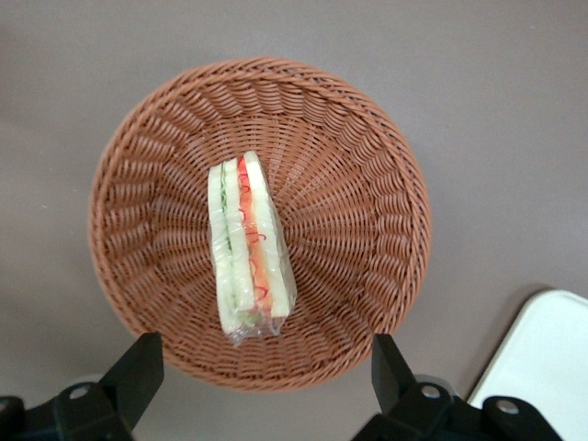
To face the basket seen at (148, 155) head-on, the hand should translate 5 inches to the left and 3 inches up.
Measured at the fingertips, my distance to the sandwich seen at (248, 246) is 4 inches.
The basket seen at (148, 155) is at a depth of 12 inches.
